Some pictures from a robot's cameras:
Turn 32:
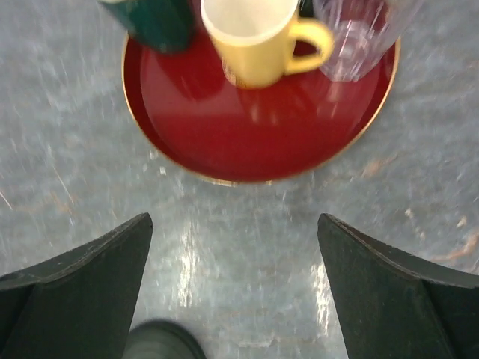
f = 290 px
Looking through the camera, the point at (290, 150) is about 31.6 centimeters away.
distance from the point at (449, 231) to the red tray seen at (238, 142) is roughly 22.9 centimeters
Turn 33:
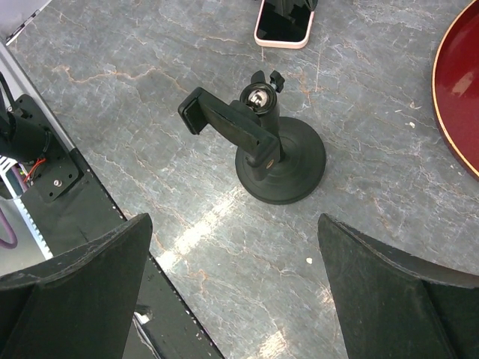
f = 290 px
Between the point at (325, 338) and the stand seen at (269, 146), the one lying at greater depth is the point at (325, 338).
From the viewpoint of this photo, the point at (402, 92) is 35.8 centimeters away.
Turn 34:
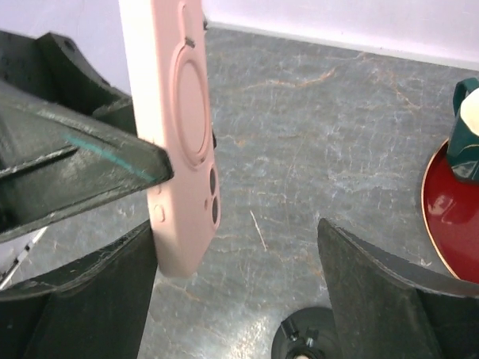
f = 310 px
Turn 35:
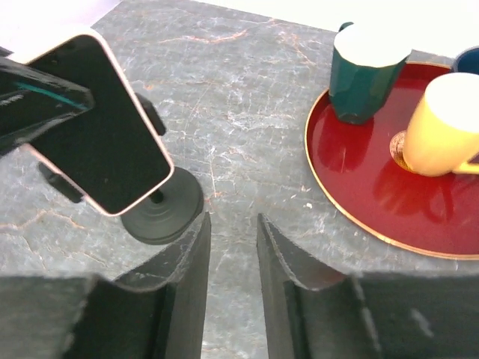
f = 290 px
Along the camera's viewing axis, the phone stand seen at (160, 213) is 36.3 centimeters out.
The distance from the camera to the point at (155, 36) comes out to 60.3 centimeters.
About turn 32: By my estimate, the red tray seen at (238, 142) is 32.8 centimeters from the camera.
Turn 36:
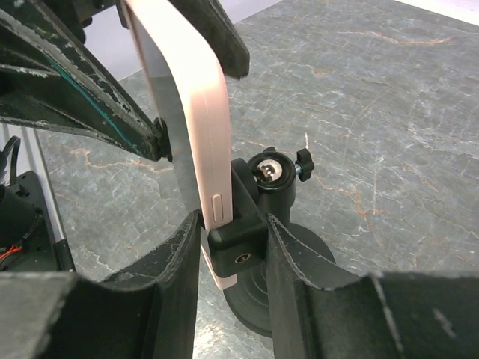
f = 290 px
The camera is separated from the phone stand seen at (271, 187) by 14.7 centimeters.
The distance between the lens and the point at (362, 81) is 44.5 centimeters.
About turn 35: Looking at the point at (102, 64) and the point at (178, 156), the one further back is the point at (178, 156).
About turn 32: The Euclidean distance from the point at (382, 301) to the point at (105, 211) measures 33.3 centimeters.
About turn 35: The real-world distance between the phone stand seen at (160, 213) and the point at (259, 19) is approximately 45.3 centimeters.
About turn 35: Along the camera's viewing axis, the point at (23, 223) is 40.7 centimeters out.
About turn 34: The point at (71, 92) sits 19.3 centimeters from the camera.
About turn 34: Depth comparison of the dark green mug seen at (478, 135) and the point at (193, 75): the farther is the dark green mug seen at (478, 135).
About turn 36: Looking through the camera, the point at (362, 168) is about 35.2 centimeters away.
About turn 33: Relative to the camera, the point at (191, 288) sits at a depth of 36.5 centimeters.
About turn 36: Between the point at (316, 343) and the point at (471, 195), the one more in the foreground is the point at (316, 343).
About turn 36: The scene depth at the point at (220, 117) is 7.9 centimeters.
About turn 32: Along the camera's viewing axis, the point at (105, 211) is 34.9 centimeters out.
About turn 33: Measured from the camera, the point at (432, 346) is 6.6 centimeters away.
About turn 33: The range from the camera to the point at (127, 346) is 36.2 centimeters.
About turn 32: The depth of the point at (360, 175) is 30.3 centimeters.
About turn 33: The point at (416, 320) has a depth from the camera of 6.8 centimeters.
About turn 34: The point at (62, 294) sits 6.8 centimeters from the camera.
